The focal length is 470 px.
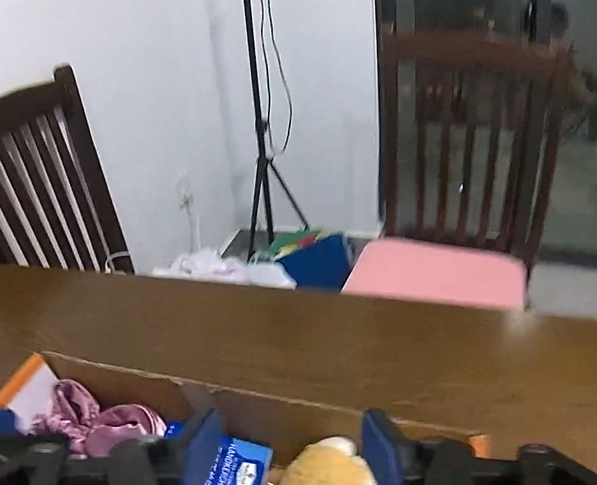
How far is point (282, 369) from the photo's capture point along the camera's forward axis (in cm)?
39.2

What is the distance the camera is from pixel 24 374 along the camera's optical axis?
0.992 feet

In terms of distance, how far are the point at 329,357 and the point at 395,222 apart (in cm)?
72.2

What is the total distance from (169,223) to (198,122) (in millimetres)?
391

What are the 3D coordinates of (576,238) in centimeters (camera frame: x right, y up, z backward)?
(120.2, 5.4, -181.0)

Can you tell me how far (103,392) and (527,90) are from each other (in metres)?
0.953

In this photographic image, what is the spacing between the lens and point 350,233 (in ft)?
6.329

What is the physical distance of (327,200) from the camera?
1875 millimetres

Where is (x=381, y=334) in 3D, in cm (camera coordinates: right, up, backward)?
(7.6, -8.2, -42.2)

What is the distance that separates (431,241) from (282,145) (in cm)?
86.4

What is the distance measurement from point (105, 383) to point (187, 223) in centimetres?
131.9

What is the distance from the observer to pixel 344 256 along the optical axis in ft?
4.964

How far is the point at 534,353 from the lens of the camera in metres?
0.381

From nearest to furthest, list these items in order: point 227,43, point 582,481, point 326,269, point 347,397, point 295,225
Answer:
point 582,481, point 347,397, point 326,269, point 227,43, point 295,225

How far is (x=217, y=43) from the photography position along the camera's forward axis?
64.57 inches

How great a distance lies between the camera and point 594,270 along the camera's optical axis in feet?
5.725

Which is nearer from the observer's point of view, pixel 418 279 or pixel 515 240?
pixel 418 279

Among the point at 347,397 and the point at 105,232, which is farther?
the point at 105,232

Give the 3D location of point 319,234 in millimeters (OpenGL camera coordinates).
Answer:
(68, 27, -1567)

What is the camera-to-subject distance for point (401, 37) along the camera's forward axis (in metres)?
0.903

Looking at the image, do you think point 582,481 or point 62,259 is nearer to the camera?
point 582,481

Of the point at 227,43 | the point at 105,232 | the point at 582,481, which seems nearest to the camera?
the point at 582,481

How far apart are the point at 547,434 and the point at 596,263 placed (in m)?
1.803
